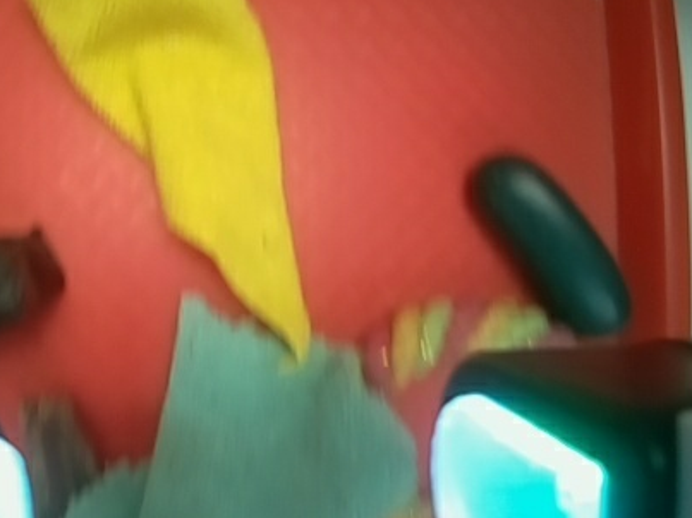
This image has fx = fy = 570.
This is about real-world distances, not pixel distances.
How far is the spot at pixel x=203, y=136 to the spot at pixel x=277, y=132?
The distance is about 2.6 centimetres.
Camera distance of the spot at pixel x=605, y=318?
I'd say 20.4 centimetres.
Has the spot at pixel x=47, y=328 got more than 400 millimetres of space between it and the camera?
no
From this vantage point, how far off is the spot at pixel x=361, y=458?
Looks like 17.4 centimetres.
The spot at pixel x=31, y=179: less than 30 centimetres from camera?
yes
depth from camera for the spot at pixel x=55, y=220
The spot at pixel x=55, y=220 sits about 17.3 centimetres away.
